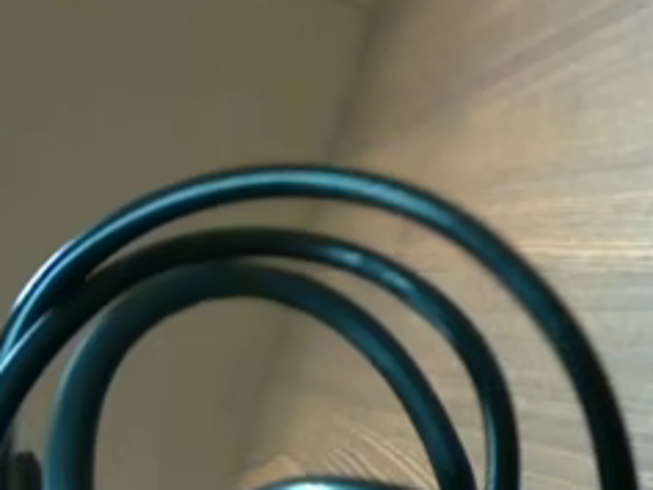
[request] In this picture, how far from the camera is the spot at pixel <202, 150>? Report lengths in inches.
[reply] Roughly 35.0 inches from the viewpoint.
[request] What depth would a depth sensor at the camera report for the spot at pixel <100, 89>? Report lengths in inches.
[reply] It's about 34.1 inches away.
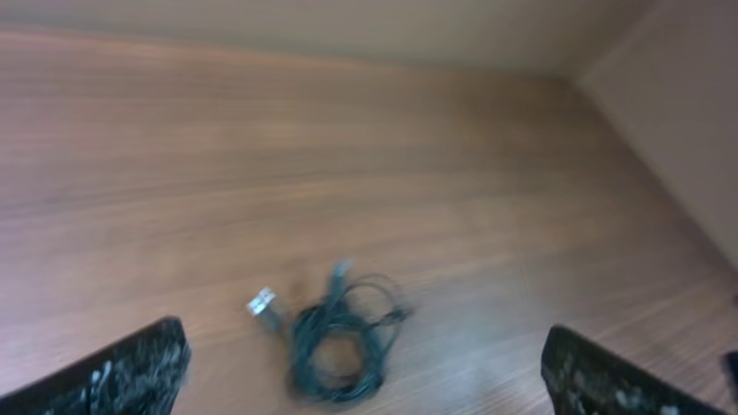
[request] In this picture, how far from the camera is the spot at pixel <525, 55>? Report lengths in inches.
[reply] Roughly 30.4 inches from the viewpoint.
[request] What depth would a depth sensor at the camera report for the spot at pixel <663, 134>? Report lengths in inches.
[reply] It's about 30.5 inches away.
